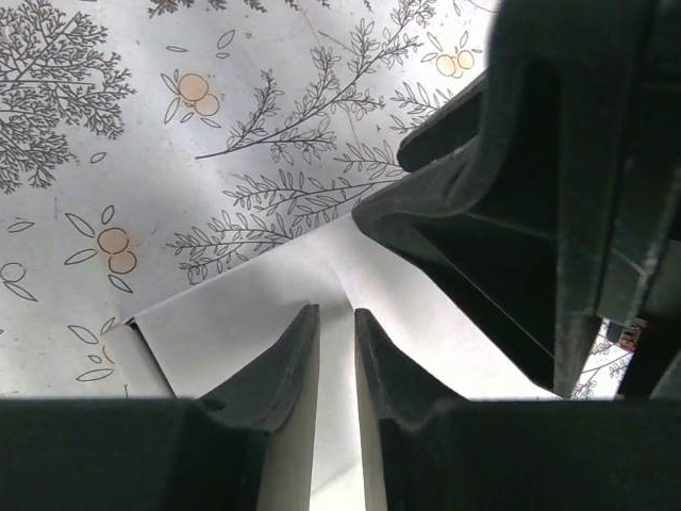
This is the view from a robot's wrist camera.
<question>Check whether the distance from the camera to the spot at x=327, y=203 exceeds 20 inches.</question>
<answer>no</answer>
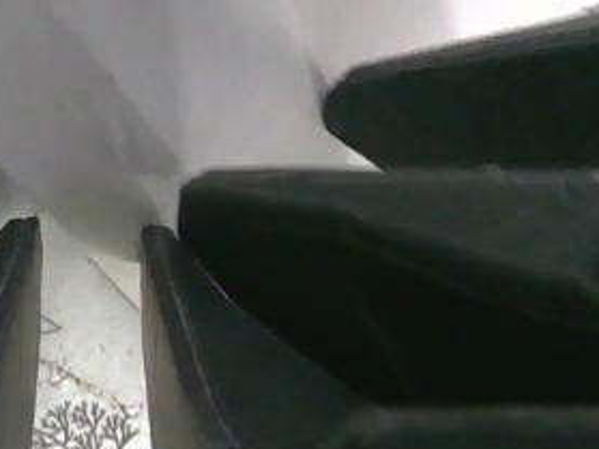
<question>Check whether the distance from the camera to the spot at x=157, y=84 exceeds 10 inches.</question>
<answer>no</answer>
